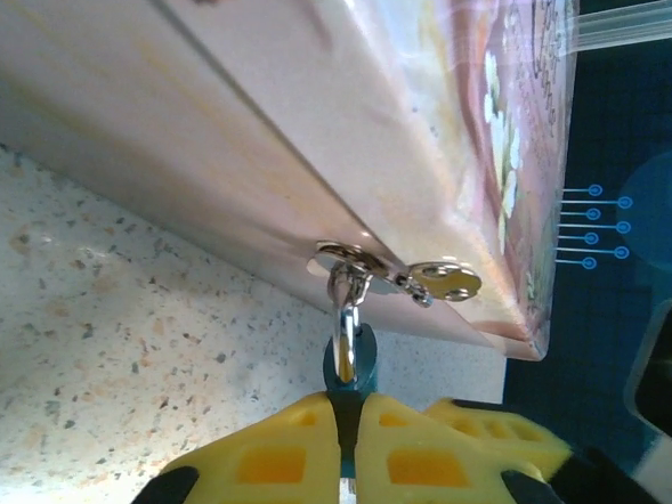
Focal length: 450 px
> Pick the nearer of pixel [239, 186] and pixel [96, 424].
pixel [239, 186]
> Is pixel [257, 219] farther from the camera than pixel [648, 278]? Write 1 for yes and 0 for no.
0
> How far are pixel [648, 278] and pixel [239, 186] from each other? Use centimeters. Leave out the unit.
68.9
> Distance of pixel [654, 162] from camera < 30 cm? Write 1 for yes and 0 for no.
0
